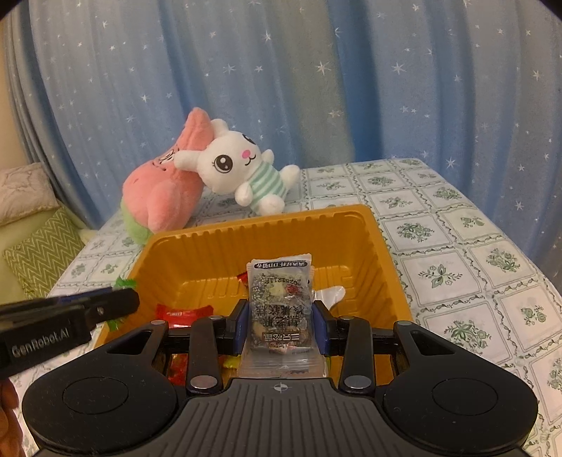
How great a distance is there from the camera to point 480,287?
231 millimetres

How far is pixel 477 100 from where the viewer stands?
1.425 feet

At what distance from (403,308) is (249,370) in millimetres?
118

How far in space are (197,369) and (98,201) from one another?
4.348ft

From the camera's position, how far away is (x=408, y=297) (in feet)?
0.823

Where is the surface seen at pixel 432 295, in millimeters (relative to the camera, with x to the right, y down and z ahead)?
(163, 56, 244)

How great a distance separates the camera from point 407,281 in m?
0.268

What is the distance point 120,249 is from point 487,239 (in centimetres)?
62.5

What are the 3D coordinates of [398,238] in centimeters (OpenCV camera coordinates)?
(15.8, -0.6, 32.8)

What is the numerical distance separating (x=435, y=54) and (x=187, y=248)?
2.082ft

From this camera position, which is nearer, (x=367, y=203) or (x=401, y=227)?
(x=401, y=227)

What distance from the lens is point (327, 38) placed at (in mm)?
404

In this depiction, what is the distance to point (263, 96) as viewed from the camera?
60.0 cm

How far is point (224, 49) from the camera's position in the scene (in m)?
0.521

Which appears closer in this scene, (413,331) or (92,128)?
(413,331)

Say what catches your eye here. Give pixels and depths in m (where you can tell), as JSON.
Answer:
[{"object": "white wrapper", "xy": [330, 293], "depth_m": 0.244}, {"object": "red packet", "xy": [184, 312], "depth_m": 0.252}, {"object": "green zigzag cushion", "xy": [38, 253]}]

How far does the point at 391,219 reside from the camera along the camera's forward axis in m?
0.365

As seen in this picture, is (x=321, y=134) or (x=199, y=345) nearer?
(x=199, y=345)
